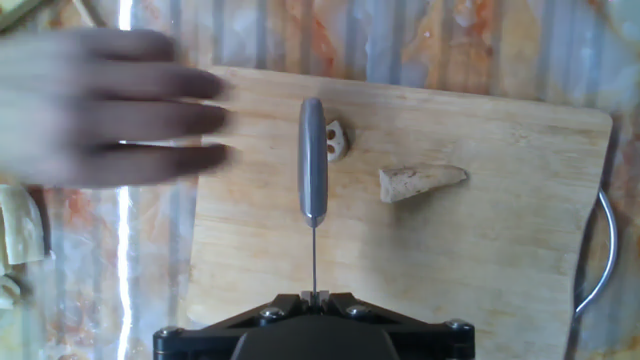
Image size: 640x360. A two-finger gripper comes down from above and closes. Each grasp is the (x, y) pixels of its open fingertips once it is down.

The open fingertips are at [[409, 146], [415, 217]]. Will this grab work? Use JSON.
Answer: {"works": true}

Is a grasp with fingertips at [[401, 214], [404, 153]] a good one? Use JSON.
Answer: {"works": true}

